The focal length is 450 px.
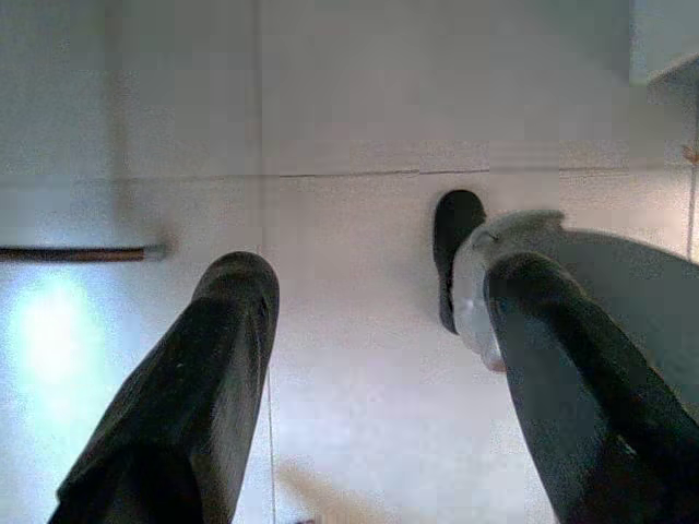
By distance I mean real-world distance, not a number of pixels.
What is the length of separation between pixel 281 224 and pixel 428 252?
209mm

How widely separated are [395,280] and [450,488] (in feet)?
1.06

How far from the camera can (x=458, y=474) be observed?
2.128 ft

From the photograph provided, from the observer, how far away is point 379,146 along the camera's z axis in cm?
60.1

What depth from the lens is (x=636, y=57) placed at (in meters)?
0.56

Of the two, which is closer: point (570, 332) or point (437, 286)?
point (570, 332)

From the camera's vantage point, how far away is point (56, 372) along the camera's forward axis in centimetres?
68.5

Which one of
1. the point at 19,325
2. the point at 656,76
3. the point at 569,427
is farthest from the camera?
the point at 19,325

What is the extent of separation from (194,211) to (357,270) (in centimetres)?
24.7

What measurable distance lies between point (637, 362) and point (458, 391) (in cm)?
60.1

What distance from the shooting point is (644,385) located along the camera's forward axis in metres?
0.06

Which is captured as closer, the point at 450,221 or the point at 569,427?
the point at 569,427

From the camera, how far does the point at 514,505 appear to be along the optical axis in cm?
64.6

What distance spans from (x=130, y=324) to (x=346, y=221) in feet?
1.18

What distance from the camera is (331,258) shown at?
62.4 centimetres

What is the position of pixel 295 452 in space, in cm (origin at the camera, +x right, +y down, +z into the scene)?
(-8.5, 28.7, 66.3)

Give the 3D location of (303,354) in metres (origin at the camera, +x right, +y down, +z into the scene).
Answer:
(-0.071, 0.135, 0.643)

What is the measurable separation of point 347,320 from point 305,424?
0.17m

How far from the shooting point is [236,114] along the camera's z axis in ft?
2.02

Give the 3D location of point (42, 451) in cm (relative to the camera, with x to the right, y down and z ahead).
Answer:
(-49.4, 30.4, 70.3)

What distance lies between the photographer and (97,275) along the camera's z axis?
660 millimetres

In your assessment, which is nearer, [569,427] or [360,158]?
[569,427]

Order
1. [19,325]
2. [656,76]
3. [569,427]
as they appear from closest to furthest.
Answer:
[569,427] < [656,76] < [19,325]
